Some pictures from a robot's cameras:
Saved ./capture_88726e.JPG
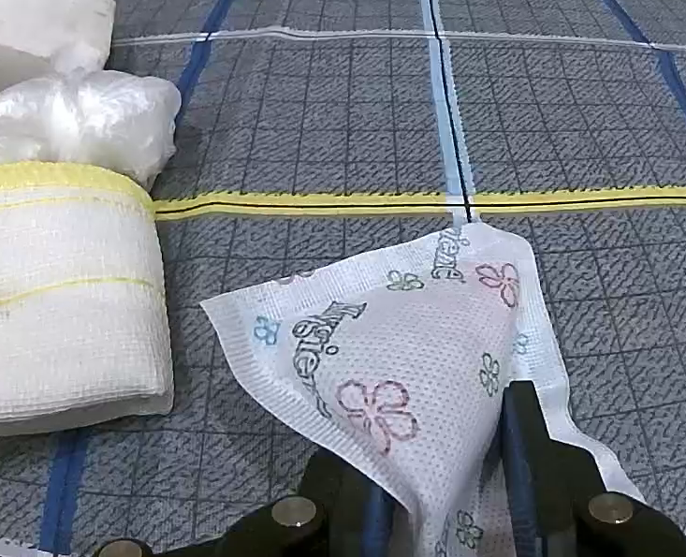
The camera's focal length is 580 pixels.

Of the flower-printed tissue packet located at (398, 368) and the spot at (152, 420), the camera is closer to the flower-printed tissue packet located at (398, 368).
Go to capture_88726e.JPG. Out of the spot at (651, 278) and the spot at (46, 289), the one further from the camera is the spot at (651, 278).
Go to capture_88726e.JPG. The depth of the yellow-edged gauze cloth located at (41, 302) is 0.123 m.
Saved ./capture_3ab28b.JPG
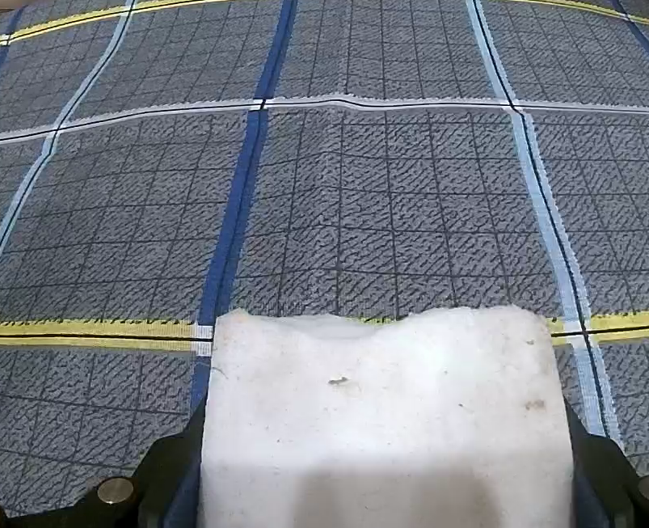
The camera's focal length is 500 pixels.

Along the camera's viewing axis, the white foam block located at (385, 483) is 0.081 m out.
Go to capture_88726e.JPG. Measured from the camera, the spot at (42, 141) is 0.151 m away.
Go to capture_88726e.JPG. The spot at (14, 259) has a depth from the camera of 0.126 m.
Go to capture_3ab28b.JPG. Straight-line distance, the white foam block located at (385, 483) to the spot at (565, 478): 0.033 m.
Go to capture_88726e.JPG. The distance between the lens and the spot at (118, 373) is 0.120 m.
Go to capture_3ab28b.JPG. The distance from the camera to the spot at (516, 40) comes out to 0.222 m.
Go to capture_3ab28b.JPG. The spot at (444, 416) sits 0.086 m from the camera.
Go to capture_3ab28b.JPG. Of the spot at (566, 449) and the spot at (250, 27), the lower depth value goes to the spot at (566, 449).
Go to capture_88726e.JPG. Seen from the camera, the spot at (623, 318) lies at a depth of 0.141 m.
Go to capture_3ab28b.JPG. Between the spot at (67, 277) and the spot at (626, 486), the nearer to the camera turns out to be the spot at (626, 486).
